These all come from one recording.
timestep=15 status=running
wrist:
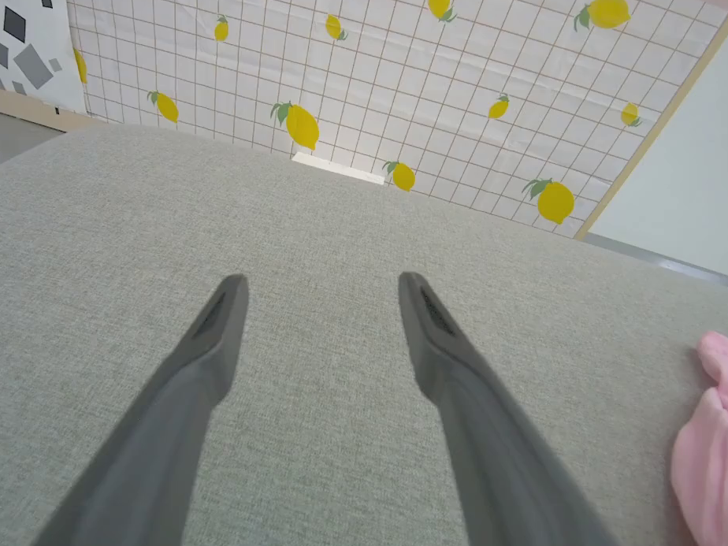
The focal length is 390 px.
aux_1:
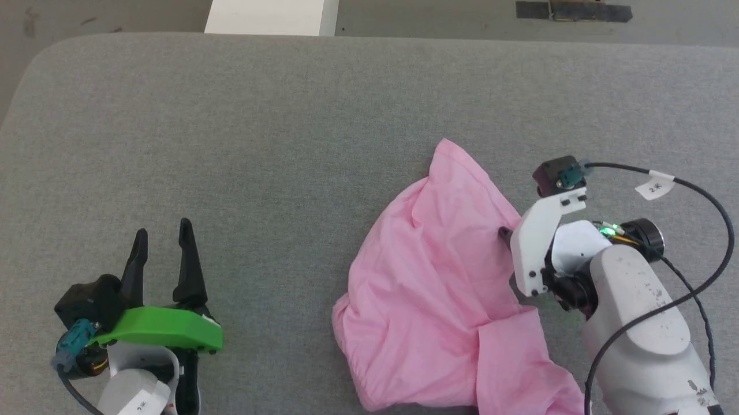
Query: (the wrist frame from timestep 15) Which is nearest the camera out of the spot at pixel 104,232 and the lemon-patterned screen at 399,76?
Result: The spot at pixel 104,232
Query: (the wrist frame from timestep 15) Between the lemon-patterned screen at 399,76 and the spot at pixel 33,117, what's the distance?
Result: 37.9 inches
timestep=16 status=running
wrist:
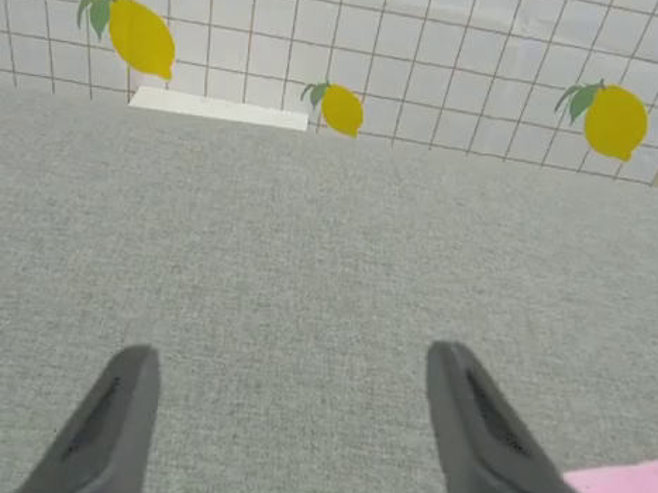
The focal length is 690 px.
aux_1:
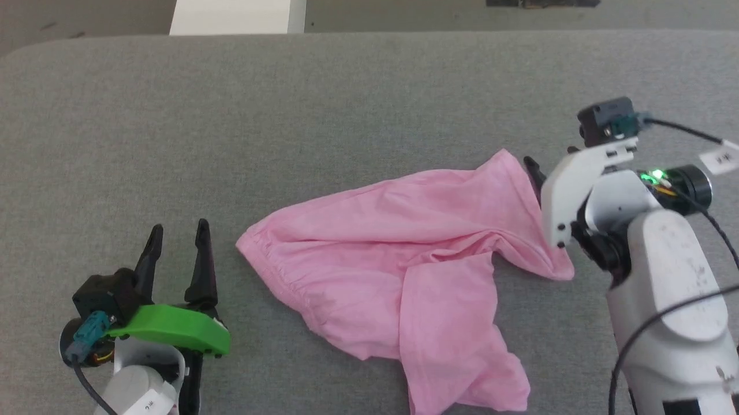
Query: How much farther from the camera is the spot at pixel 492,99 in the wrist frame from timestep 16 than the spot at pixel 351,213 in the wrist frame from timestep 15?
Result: 21.3 inches
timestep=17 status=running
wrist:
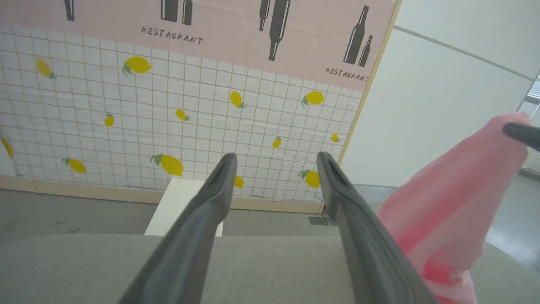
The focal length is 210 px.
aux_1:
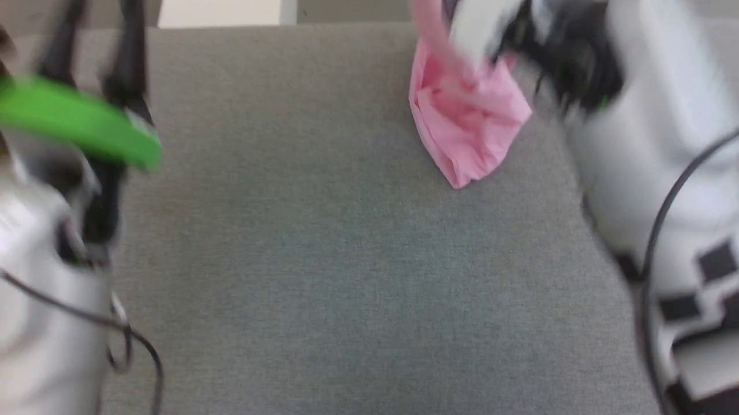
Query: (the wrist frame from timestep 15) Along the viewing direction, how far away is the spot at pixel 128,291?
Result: 7.9 inches
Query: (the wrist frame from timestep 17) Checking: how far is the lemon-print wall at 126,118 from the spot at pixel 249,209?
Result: 23.5 inches
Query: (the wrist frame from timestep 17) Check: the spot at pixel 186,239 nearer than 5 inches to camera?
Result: Yes
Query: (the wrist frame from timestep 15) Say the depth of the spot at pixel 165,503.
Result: 2.3 inches
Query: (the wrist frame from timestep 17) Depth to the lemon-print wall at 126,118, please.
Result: 26.6 inches
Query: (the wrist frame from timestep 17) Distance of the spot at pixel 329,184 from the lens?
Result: 3.3 inches
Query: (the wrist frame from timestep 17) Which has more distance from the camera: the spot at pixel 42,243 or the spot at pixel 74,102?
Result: The spot at pixel 74,102
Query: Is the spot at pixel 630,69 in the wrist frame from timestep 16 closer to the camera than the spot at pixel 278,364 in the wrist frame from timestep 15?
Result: No
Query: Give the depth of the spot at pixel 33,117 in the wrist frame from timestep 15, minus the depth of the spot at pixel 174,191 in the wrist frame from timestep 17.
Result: 5.7 inches
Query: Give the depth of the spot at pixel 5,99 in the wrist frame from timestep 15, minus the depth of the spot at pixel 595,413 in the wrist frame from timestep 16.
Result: 25.3 inches
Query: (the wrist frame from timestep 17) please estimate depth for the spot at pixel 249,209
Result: 36.3 inches
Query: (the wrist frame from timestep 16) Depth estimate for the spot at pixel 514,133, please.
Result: 34.8 inches
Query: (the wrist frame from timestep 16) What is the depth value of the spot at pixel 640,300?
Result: 11.0 inches
